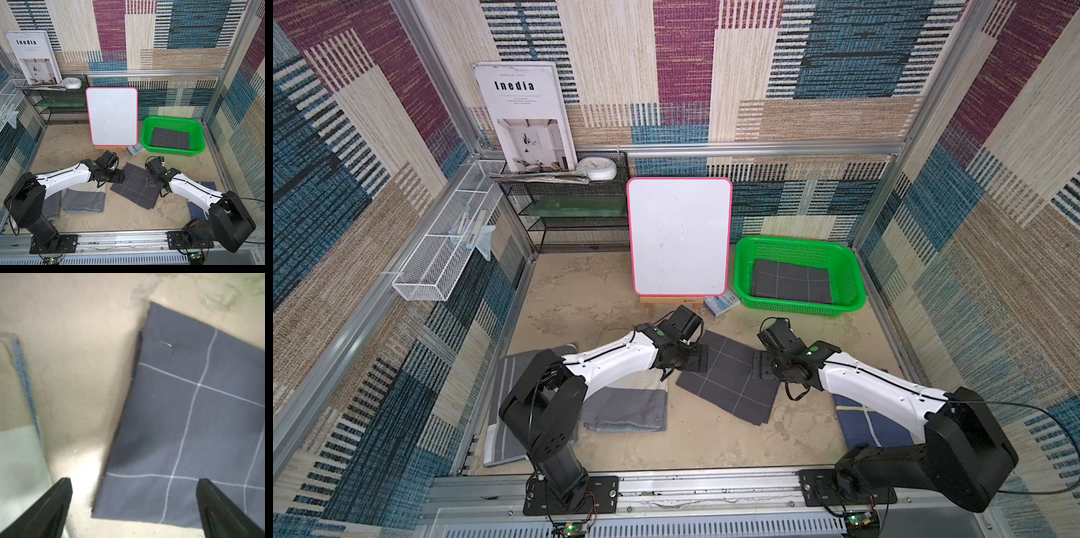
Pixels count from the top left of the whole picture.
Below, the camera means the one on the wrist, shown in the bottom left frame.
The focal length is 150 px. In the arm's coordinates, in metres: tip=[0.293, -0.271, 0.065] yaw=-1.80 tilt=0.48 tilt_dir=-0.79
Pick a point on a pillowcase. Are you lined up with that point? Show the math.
Pillowcase: at (206, 422)
Going straight down, the gripper lands at: (123, 456)
Error right in the picture ≈ 0.085 m
Error up in the picture ≈ 0.027 m
Picture right, in the arm's axes = (cos(yaw), sin(yaw)) = (cos(-1.80), sin(-1.80)) = (-0.227, -0.974)
Picture up, in the arm's axes = (-sin(yaw), cos(yaw)) = (0.974, -0.227)
Move = error right × picture right + error up × picture up = 0.085 × (-0.227, -0.974) + 0.027 × (0.974, -0.227) = (0.007, -0.089) m
New position = tip + move = (0.293, -0.271) + (0.007, -0.089) = (0.300, -0.360) m
Distance to move = √(0.007² + (-0.089)²) = 0.089 m
Lined up (within 0.02 m)? 0.089 ≥ 0.02, so no
